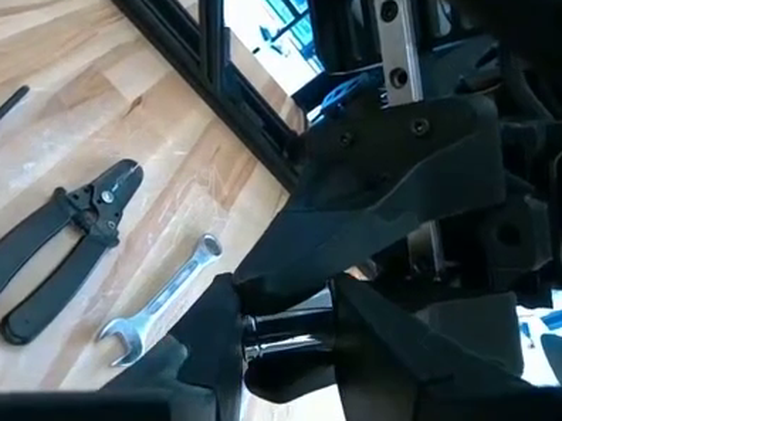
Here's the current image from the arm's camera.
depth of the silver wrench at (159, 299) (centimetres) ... 30.5
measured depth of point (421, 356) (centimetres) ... 6.8
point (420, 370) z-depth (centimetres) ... 6.4
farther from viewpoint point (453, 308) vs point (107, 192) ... point (107, 192)
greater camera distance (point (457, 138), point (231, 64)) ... point (231, 64)
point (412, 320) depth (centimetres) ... 8.0
